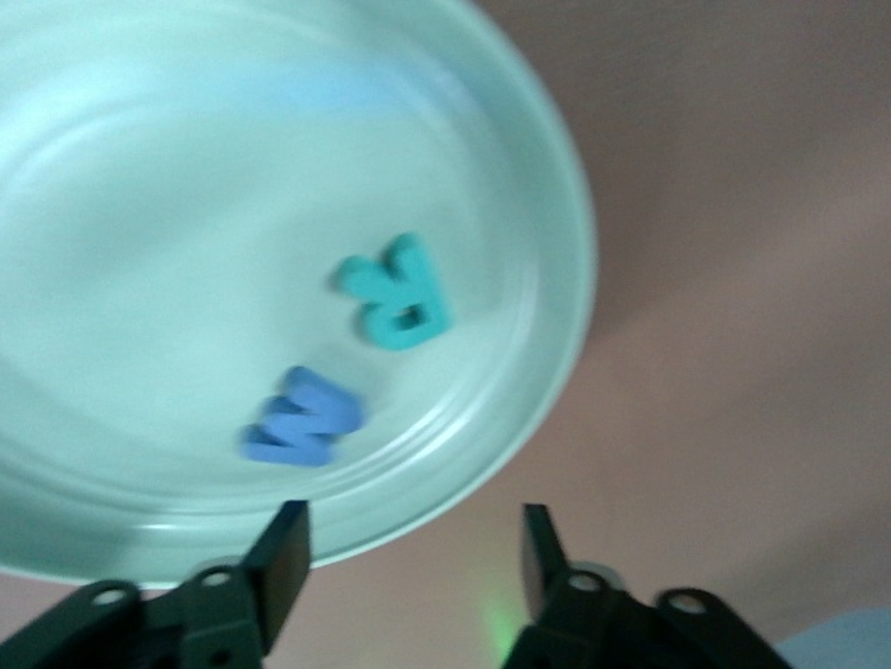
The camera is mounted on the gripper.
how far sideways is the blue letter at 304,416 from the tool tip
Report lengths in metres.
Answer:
0.038 metres left
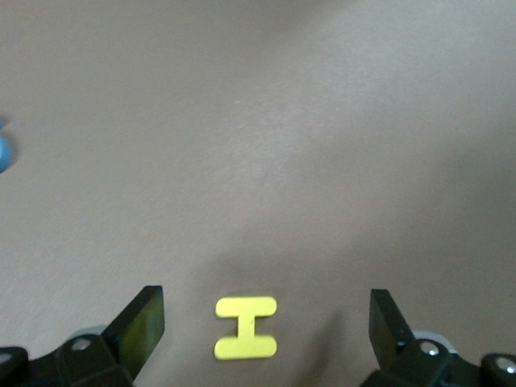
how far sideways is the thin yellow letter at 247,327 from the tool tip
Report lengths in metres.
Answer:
0.012 metres left
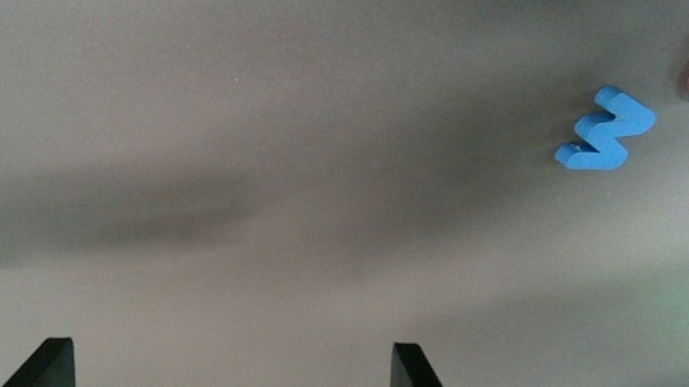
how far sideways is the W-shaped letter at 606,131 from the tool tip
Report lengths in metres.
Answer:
0.158 metres right
